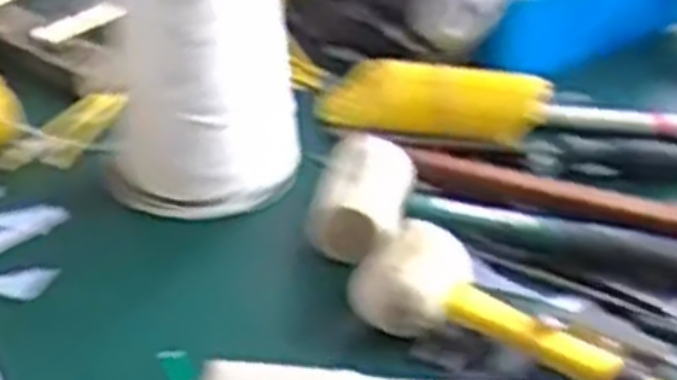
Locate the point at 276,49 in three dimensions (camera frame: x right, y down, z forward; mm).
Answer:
(-41, -93, 735)

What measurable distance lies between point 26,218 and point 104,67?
151 mm

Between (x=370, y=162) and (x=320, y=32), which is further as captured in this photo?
(x=320, y=32)

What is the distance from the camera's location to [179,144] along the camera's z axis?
0.703 meters

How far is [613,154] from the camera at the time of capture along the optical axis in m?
0.781

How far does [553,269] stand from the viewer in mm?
687

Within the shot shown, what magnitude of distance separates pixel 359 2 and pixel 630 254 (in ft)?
1.129

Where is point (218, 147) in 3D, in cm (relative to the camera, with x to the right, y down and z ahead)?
(-7.7, -2.7, 71.4)

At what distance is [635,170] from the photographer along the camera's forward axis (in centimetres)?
77.9

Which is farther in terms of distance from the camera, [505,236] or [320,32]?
[320,32]

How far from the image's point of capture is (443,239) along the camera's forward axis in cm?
63.7

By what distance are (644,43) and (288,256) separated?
417mm

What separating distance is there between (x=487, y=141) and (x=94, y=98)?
0.299 metres

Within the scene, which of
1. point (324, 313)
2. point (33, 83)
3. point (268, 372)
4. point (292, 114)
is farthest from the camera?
point (33, 83)

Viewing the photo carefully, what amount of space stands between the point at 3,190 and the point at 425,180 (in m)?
0.290

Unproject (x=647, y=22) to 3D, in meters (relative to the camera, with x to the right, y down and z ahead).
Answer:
(0.267, -0.144, 0.949)

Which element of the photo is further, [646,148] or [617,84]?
[617,84]

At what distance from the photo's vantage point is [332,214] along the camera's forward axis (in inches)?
26.83

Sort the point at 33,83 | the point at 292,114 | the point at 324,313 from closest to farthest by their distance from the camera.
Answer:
the point at 324,313
the point at 292,114
the point at 33,83

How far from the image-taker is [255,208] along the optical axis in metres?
0.771

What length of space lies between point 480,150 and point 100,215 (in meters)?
0.265

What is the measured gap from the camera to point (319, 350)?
652 mm

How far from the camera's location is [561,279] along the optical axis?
683 mm
